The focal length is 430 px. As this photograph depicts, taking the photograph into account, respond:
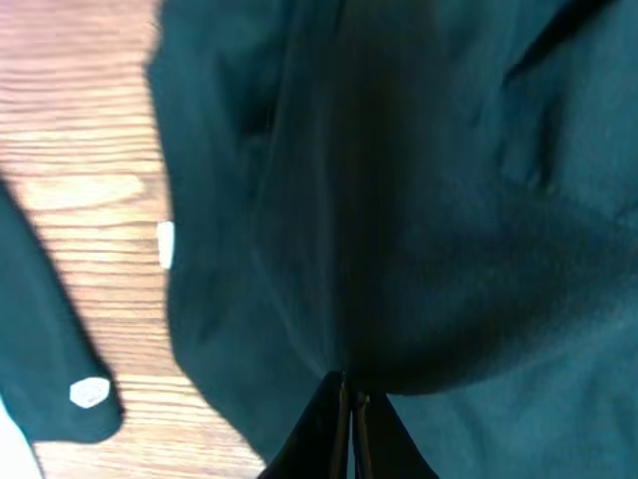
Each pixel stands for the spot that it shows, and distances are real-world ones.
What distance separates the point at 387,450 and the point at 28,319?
0.894 ft

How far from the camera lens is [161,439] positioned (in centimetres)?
29.0

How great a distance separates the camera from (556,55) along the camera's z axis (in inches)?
6.49

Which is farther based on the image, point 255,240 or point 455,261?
point 255,240

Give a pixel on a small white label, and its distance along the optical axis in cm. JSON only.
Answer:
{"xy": [166, 245], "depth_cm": 23.8}

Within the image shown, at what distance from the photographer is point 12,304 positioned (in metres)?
0.266

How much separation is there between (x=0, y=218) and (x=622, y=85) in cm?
30.7

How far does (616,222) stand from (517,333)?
0.212 feet

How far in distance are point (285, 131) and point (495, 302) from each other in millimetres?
124

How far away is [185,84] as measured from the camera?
0.201 metres

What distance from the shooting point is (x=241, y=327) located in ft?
0.775

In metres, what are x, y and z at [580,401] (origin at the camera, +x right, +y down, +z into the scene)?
(0.133, 0.083, 0.207)

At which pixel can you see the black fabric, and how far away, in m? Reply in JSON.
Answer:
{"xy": [487, 212], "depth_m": 0.187}

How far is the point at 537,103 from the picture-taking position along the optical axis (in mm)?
173

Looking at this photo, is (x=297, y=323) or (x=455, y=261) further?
(x=297, y=323)

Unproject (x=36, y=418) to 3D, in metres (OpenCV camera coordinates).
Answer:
(-0.182, 0.116, 0.294)

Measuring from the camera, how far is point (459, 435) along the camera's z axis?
22.7 centimetres

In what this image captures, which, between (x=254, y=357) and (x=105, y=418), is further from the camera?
(x=105, y=418)

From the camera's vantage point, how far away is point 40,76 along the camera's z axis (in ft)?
0.719
